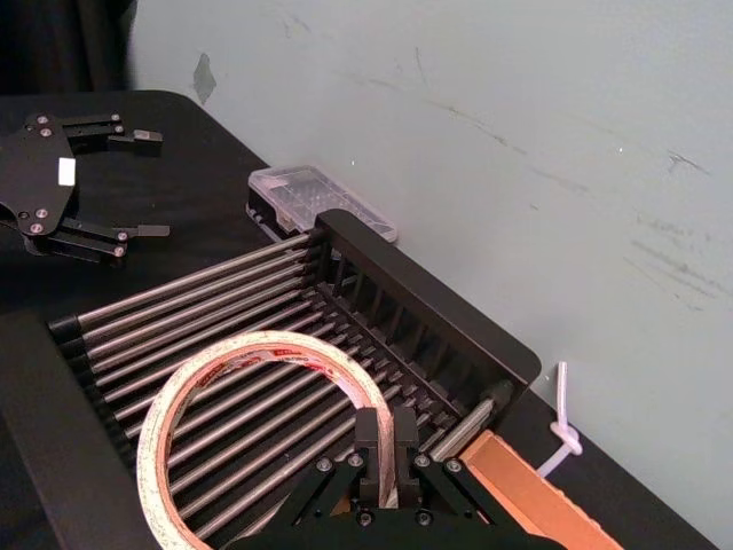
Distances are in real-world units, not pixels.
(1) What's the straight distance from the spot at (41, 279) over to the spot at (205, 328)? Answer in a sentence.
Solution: The Euclidean distance from the spot at (41, 279) to the spot at (205, 328) measures 0.159 metres.
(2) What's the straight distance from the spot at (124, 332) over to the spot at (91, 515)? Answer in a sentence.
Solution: The Euclidean distance from the spot at (124, 332) to the spot at (91, 515) measures 0.142 metres.
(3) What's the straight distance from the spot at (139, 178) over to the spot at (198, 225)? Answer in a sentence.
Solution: The Euclidean distance from the spot at (139, 178) to the spot at (198, 225) measures 0.118 metres.
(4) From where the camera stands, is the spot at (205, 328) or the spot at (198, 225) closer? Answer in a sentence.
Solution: In the comparison between the spot at (205, 328) and the spot at (198, 225), the closer to the camera is the spot at (205, 328).
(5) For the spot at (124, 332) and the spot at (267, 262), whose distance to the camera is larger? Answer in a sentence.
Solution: Measured from the camera, the farther of the spot at (124, 332) and the spot at (267, 262) is the spot at (267, 262).
